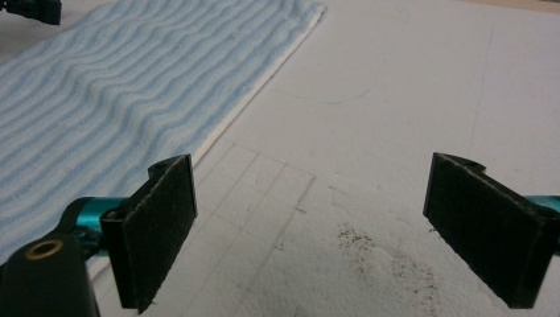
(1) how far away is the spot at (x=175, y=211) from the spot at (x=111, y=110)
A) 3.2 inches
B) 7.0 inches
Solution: B
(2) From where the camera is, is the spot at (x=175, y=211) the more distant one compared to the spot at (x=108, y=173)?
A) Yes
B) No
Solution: B
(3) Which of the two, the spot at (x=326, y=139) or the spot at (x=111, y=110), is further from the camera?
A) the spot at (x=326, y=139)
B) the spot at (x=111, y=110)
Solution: B
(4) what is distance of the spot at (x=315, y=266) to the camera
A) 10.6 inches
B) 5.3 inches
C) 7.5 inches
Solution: B
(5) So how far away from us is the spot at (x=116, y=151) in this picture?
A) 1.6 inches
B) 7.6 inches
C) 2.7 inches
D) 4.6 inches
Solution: B
